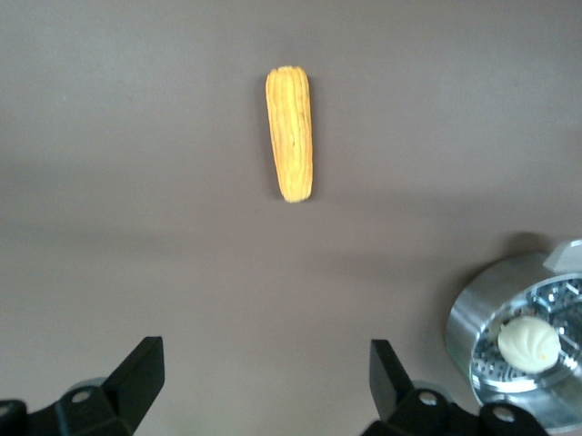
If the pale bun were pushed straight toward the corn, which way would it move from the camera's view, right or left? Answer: left
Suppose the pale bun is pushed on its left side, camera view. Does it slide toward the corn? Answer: no
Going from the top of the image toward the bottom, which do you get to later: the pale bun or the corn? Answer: the pale bun
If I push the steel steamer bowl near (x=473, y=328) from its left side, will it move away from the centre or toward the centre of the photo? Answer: away from the centre
